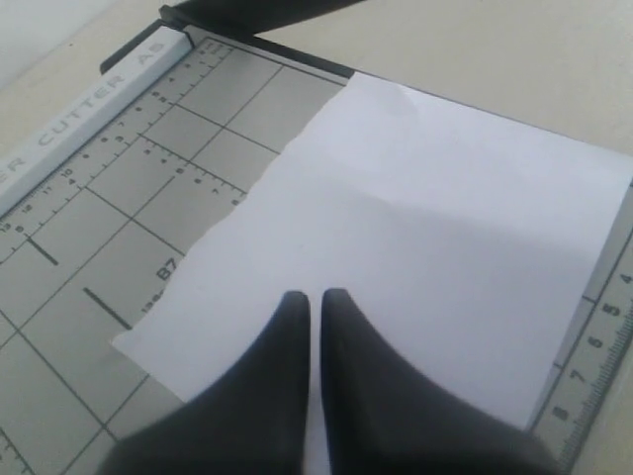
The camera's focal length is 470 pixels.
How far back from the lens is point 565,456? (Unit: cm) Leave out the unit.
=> 10.7
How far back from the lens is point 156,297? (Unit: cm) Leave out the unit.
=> 15.4
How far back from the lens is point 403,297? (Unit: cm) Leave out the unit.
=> 13.5
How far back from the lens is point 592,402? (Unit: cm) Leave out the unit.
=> 11.2
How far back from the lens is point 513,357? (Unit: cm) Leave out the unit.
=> 12.0
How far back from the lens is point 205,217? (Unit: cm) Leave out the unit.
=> 16.9
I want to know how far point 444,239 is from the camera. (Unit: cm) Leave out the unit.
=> 14.2
